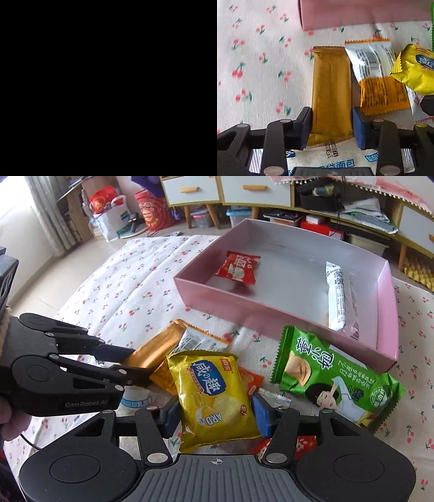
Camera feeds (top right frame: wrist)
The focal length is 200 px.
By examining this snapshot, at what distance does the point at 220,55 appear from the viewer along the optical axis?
7.73 inches

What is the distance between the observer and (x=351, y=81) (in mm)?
174

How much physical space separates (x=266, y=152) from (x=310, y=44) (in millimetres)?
147

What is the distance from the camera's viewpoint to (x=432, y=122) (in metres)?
0.165

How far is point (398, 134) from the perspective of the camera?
3.62 inches

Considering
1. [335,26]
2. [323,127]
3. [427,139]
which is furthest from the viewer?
[335,26]

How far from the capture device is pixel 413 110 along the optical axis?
15.3 cm

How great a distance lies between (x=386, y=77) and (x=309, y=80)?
71 millimetres

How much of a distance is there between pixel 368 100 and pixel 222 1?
0.771 ft

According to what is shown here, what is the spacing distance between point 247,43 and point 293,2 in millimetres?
78

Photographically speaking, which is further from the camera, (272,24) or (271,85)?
(272,24)

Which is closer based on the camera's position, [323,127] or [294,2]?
[323,127]

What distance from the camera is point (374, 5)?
18.9 centimetres

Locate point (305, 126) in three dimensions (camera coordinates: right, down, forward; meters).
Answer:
(-0.012, 0.023, 0.120)

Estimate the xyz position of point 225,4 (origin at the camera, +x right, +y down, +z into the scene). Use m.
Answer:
(-0.141, -0.112, 0.230)

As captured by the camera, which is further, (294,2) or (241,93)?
(294,2)

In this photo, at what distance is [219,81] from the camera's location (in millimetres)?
184

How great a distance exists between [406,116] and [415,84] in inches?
1.44

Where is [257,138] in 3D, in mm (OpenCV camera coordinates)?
(-35, 26, 95)

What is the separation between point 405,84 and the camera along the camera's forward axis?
0.148 meters

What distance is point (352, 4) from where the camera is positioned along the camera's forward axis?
0.183m

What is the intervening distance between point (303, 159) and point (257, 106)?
0.207 feet

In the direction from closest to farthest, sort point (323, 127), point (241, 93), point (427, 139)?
point (427, 139) < point (323, 127) < point (241, 93)
